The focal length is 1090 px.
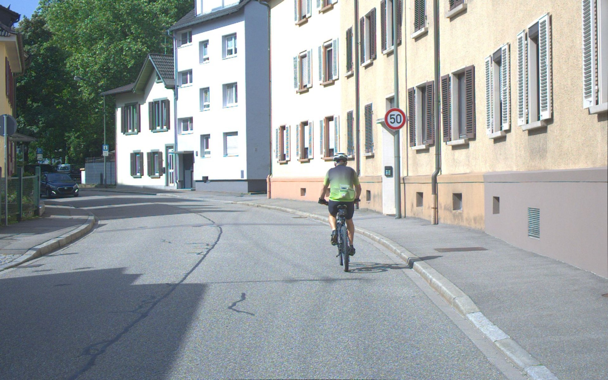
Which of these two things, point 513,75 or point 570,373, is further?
point 513,75

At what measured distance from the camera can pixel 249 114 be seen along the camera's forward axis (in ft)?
202

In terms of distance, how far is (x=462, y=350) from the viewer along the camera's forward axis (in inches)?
374

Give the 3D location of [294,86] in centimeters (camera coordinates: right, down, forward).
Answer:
(-34, -435, 4772)

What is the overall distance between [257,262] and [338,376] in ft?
32.5

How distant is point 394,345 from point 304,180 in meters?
36.0

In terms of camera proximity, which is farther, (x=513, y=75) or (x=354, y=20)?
(x=354, y=20)

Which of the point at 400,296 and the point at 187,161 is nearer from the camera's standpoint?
the point at 400,296

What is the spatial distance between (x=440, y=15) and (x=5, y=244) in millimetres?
11561

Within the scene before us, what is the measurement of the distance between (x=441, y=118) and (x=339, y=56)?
1618 cm

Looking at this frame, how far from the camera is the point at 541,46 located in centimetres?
1728

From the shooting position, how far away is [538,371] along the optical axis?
8342 mm

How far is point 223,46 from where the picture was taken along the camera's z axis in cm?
6428

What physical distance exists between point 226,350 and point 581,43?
7.46 m

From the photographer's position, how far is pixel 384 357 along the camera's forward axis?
9054mm

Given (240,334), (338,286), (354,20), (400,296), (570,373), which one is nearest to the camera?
(570,373)

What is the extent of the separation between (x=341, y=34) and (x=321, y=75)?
302 centimetres

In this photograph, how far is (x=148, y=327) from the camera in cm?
1051

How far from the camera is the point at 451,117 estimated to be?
2541cm

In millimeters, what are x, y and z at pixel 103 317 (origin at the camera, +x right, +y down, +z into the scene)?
(-2105, 1381, 11485)

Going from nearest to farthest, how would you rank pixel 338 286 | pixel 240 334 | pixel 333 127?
pixel 240 334
pixel 338 286
pixel 333 127

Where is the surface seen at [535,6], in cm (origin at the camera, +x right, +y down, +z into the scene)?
(379, -288, 1757)

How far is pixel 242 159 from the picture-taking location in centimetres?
6239
